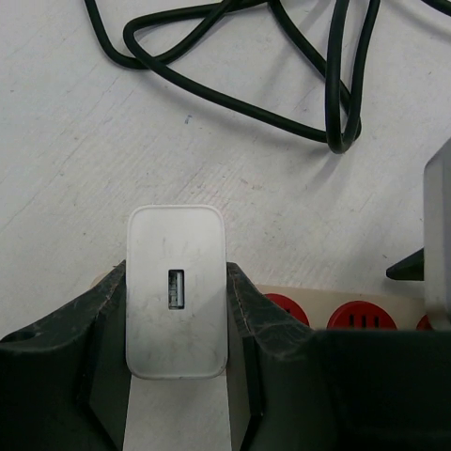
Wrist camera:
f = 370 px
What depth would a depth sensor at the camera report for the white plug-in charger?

5in

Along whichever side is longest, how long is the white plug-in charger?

2in

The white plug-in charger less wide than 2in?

yes

